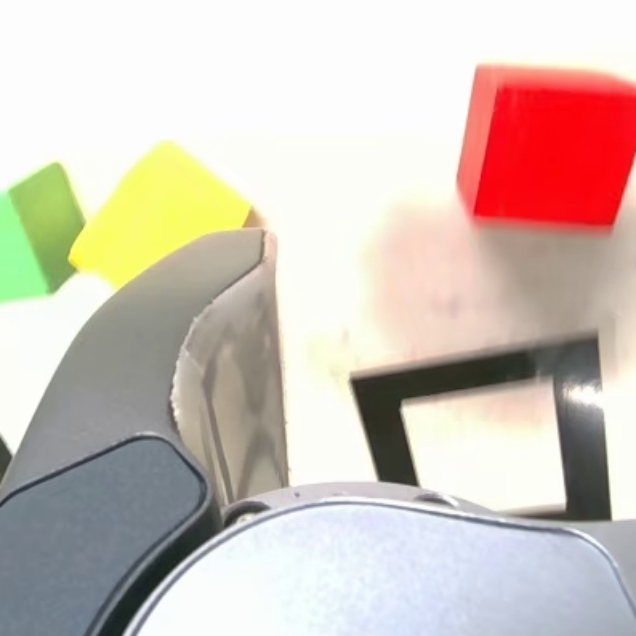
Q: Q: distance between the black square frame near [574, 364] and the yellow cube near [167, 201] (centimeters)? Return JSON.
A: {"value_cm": 16.9}
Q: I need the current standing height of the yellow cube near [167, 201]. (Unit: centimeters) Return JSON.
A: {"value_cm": 4.1}
